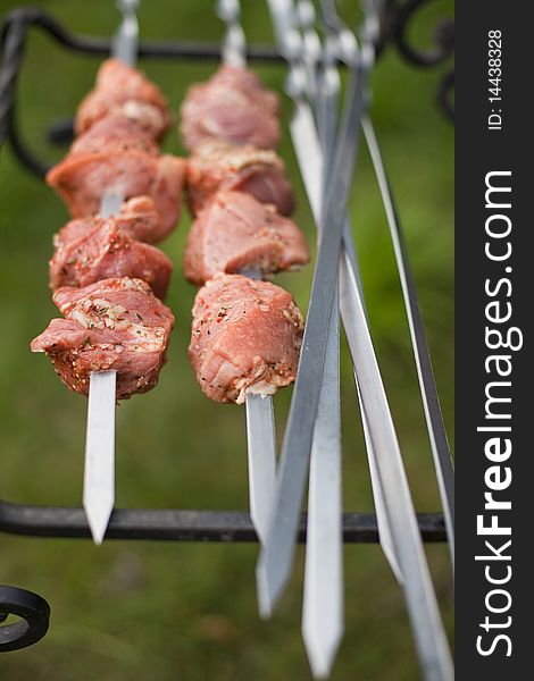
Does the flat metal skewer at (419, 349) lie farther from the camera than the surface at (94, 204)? no
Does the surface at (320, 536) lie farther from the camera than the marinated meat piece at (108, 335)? no
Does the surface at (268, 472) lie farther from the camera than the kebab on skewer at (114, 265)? no
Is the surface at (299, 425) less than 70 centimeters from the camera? yes
